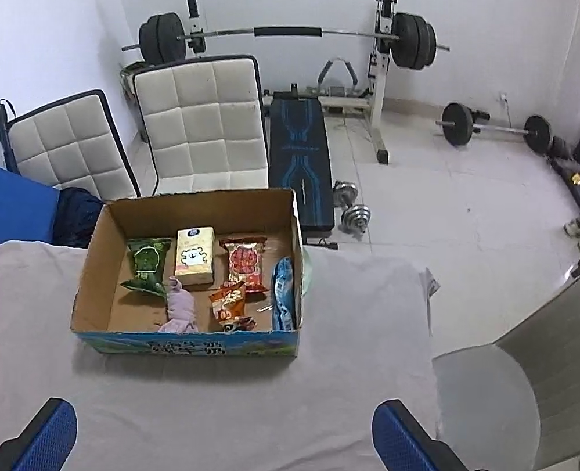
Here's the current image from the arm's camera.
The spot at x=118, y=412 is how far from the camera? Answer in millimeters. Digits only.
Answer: 446
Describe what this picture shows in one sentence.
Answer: A cardboard box holding several small packaged items sits on a cloth-covered table, with white padded chairs, a weight bench and barbells in the room behind it.
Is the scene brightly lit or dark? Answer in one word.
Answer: Bright
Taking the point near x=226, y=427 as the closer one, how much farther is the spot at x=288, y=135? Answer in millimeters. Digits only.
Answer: 1323
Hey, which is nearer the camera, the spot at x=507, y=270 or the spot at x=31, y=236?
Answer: spot at x=31, y=236
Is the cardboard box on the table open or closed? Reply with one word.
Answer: Open
